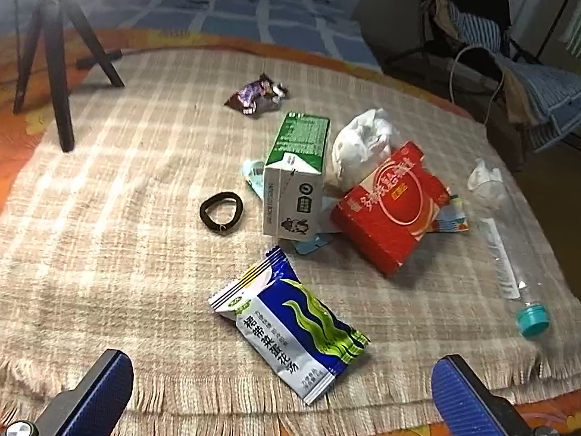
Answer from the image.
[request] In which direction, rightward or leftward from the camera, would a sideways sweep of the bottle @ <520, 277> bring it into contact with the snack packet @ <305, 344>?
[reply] Leftward.
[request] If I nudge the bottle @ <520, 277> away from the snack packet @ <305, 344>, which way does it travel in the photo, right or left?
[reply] Right.
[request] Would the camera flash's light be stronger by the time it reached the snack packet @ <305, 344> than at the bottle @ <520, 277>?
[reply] Yes.
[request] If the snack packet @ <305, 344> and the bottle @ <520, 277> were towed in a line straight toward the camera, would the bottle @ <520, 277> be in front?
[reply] No.
